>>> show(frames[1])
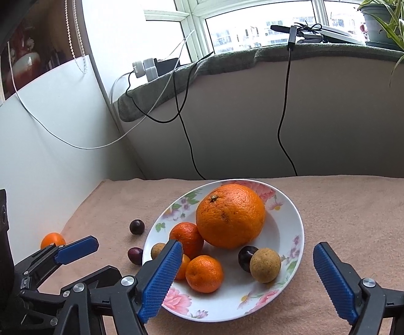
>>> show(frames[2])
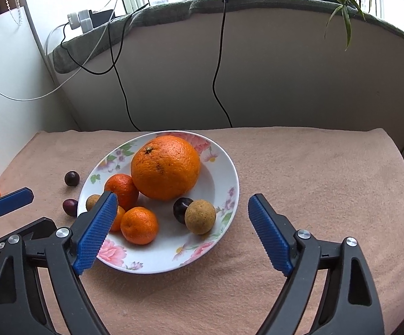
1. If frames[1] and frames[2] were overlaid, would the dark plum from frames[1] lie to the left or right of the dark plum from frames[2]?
Right.
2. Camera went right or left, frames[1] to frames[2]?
Right.
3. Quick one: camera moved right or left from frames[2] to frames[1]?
Left.
